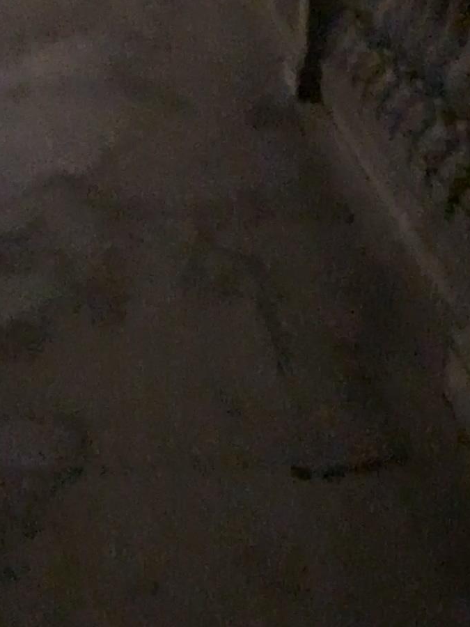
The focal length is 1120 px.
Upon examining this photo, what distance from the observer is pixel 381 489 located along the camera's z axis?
2265 mm

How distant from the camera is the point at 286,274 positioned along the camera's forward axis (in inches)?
129

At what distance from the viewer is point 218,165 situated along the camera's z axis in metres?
4.20

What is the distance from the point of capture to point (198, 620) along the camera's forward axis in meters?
1.91

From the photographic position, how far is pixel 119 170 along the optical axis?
414 cm

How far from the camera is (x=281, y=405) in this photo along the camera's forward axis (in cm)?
258

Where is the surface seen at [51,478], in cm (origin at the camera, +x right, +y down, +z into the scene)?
(-38, 34, 230)

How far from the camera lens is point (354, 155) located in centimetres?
405

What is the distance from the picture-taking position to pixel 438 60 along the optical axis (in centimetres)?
335

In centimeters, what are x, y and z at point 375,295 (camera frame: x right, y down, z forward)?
(39, -5, 311)

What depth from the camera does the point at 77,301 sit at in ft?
10.2
